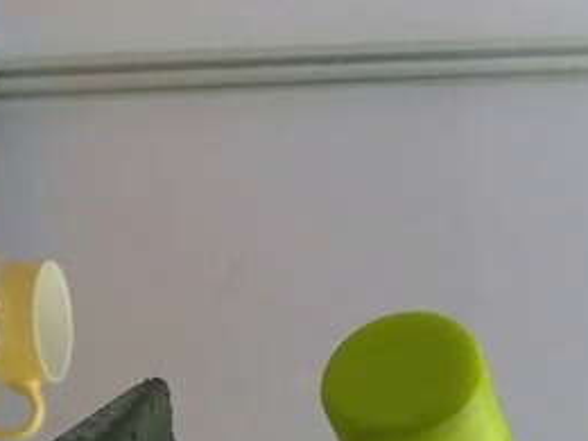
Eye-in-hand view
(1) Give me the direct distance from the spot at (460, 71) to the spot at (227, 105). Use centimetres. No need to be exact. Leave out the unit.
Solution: 22
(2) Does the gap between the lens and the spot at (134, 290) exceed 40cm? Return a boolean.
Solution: True
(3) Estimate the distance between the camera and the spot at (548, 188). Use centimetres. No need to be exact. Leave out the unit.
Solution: 89
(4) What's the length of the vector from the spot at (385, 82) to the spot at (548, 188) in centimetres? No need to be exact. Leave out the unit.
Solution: 18
